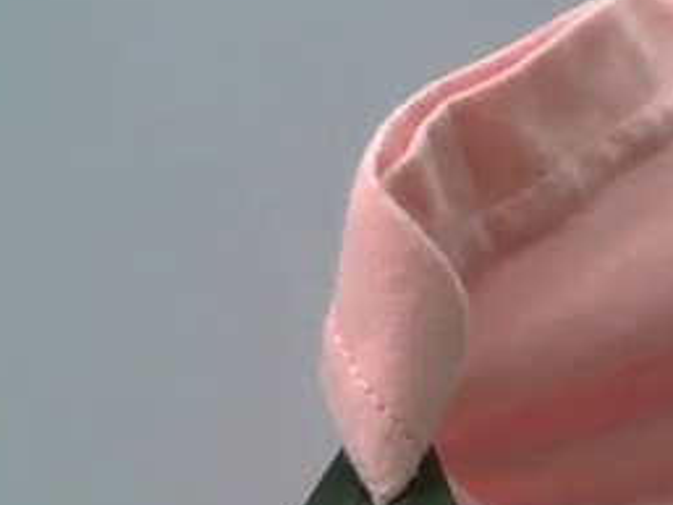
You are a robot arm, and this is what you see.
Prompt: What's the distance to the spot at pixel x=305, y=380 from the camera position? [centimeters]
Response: 46.4 cm

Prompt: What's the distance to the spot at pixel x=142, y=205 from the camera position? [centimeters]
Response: 44.1 cm

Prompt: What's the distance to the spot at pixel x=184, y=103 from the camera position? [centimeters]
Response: 43.9 cm

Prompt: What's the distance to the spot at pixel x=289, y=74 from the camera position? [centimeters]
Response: 44.8 cm

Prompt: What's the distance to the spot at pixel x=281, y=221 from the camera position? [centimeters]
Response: 45.4 cm

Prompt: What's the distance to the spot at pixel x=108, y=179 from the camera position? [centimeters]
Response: 43.7 cm

